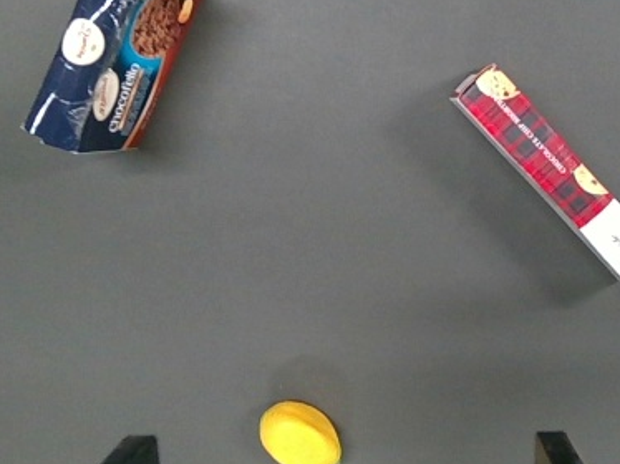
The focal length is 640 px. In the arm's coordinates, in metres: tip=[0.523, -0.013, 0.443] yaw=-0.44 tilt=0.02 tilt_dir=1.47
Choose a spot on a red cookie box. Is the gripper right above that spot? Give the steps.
Red cookie box: pixel (567, 184)
Spot straight below the gripper: (377, 217)
Offset right in the picture ≈ 0.156 m
Offset up in the picture ≈ 0.034 m
Picture right, in the arm's axes = (cos(yaw), sin(yaw)) = (cos(-0.44), sin(-0.44)) = (0.905, -0.426)
Picture up, in the arm's axes = (-sin(yaw), cos(yaw)) = (0.426, 0.905)
Move = offset right * picture right + offset up * picture up = 0.156 * (0.905, -0.426) + 0.034 * (0.426, 0.905) = (0.156, -0.036) m
Goal = tip + move = (0.523, -0.013) + (0.156, -0.036) = (0.679, -0.049) m
Distance to move = sqrt(0.156^2 + (-0.036)^2) = 0.160 m
Lined up (within 0.02 m)? 0.160 >= 0.02, so no
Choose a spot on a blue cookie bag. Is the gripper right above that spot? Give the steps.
Blue cookie bag: pixel (106, 45)
Spot straight below the gripper: (377, 217)
Offset right in the picture ≈ -0.194 m
Offset up in the picture ≈ 0.142 m
Picture right, in the arm's axes = (cos(yaw), sin(yaw)) = (cos(-0.44), sin(-0.44)) = (0.905, -0.426)
Picture up, in the arm's axes = (-sin(yaw), cos(yaw)) = (0.426, 0.905)
Move = offset right * picture right + offset up * picture up = -0.194 * (0.905, -0.426) + 0.142 * (0.426, 0.905) = (-0.115, 0.211) m
Goal = tip + move = (0.523, -0.013) + (-0.115, 0.211) = (0.408, 0.198) m
Distance to move = sqrt((-0.115)^2 + 0.211^2) = 0.240 m
Lined up (within 0.02 m)? 0.240 >= 0.02, so no
